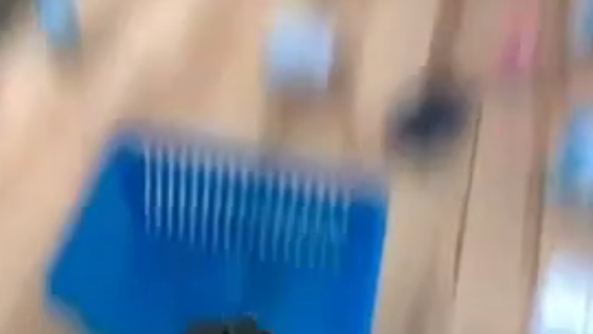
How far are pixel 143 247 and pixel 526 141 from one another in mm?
255

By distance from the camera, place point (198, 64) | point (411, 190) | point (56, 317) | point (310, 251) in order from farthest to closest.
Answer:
point (198, 64) > point (411, 190) > point (310, 251) > point (56, 317)

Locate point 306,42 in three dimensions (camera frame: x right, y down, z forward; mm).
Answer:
(4, -88, 530)

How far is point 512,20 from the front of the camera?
0.569m

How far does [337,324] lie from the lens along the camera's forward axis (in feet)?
1.120

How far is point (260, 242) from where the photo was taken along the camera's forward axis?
402mm

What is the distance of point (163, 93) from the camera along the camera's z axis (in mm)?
485

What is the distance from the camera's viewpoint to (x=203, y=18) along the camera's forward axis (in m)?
0.540

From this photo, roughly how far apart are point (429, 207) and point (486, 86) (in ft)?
0.389

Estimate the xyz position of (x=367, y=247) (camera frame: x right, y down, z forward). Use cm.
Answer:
(3.4, 4.1, 36.9)

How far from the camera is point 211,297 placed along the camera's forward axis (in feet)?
1.257

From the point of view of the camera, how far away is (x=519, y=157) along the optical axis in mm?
481

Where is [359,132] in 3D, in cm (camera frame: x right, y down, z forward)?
(3.8, -2.1, 48.0)

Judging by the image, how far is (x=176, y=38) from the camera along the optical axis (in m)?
0.523

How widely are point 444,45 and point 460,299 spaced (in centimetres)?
21.2

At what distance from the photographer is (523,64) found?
53.8cm

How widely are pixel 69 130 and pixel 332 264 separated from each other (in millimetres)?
193

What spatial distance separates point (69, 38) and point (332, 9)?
199 millimetres

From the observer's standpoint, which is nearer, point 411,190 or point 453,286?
point 453,286

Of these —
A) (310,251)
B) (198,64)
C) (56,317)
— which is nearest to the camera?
(56,317)

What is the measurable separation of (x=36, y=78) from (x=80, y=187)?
10.7 centimetres
